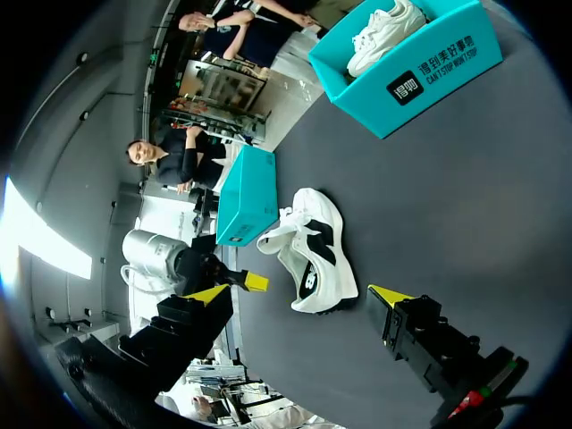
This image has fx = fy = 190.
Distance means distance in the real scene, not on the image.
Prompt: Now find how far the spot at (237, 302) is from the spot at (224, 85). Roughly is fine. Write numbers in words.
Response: two hundred thirteen inches

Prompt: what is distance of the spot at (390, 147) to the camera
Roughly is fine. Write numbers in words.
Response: twelve inches

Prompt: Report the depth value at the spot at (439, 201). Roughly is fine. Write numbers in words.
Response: nine inches

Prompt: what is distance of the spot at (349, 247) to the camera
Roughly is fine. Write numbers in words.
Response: fifteen inches

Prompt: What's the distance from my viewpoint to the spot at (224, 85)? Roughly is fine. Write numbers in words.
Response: one hundred fifty-four inches

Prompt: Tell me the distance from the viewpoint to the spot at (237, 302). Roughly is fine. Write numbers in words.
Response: thirty-six inches

